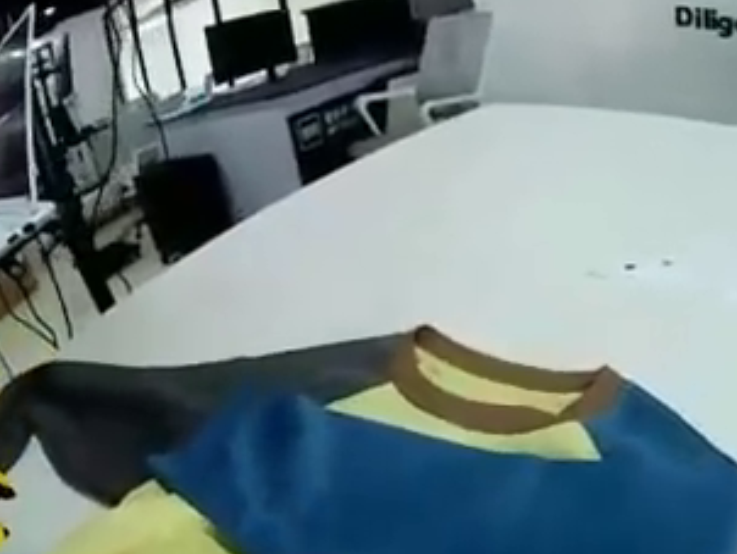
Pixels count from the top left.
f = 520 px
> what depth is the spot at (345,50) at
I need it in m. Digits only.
3.441
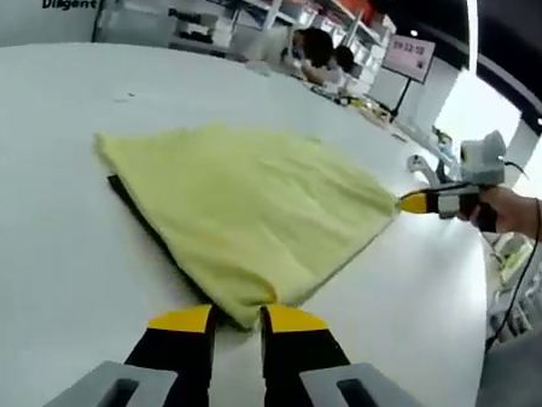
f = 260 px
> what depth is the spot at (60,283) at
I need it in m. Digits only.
0.099
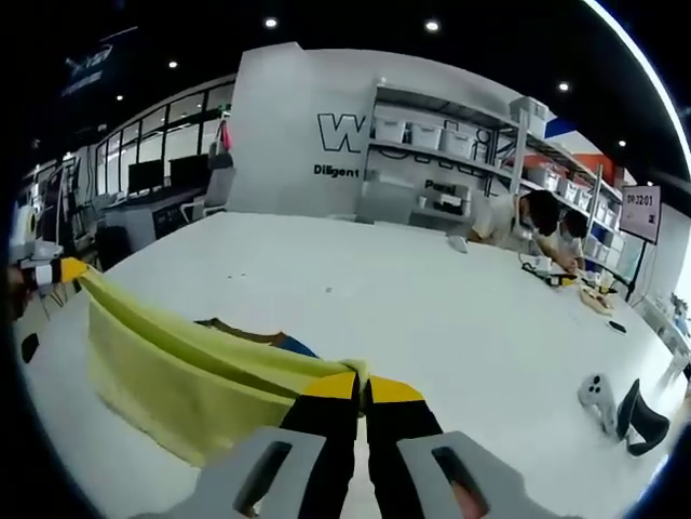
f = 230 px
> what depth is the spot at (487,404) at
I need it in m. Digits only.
0.236
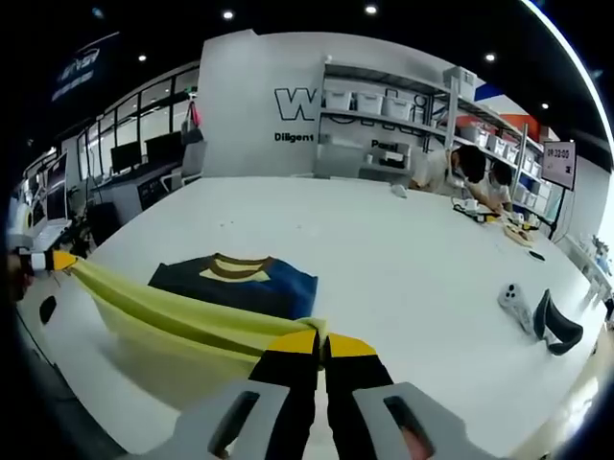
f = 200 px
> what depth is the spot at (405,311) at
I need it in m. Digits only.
0.311
